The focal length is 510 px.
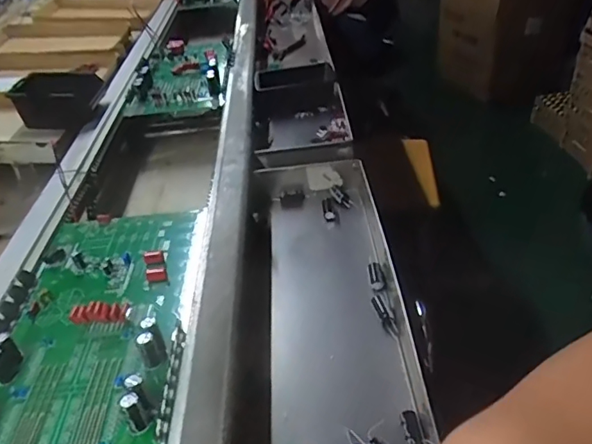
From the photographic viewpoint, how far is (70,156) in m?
0.763

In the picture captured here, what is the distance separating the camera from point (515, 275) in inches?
59.78

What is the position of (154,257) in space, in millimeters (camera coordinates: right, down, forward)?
(-155, 39, 564)

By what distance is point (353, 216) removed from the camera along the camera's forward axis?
2.217 feet

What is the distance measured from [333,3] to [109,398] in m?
1.257

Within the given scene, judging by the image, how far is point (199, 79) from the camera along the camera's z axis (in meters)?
0.990

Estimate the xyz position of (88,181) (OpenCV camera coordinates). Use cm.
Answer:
(-29.6, -5.7, 73.5)

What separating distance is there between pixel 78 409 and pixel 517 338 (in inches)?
61.26

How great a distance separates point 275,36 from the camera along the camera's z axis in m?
1.232

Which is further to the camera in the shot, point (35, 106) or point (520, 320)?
point (520, 320)

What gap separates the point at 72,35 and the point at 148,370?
104.8 centimetres

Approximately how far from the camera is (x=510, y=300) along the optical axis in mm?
1600

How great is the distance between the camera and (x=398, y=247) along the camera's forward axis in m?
1.733

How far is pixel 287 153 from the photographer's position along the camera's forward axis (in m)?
0.755

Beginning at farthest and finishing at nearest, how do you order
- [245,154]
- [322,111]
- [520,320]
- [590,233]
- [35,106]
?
1. [520,320]
2. [590,233]
3. [322,111]
4. [35,106]
5. [245,154]

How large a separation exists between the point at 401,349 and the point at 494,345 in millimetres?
1365

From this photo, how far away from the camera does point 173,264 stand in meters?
0.565

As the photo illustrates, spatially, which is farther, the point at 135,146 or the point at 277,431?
the point at 135,146

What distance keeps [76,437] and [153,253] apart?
210mm

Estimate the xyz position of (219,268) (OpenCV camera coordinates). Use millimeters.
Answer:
(-80, 49, 538)

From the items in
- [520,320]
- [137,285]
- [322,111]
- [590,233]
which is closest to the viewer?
[137,285]

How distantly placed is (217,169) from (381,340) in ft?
1.091

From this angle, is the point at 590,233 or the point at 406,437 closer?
the point at 406,437
